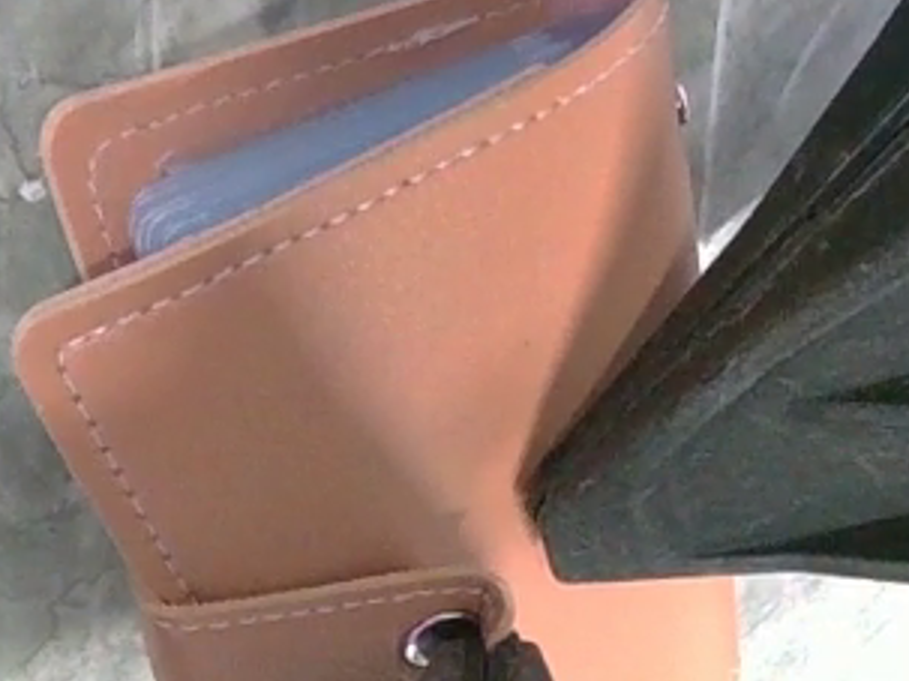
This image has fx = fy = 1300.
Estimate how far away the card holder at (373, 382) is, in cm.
14.1
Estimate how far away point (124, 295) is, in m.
0.116
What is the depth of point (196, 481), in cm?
12.8
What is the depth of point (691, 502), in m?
0.143
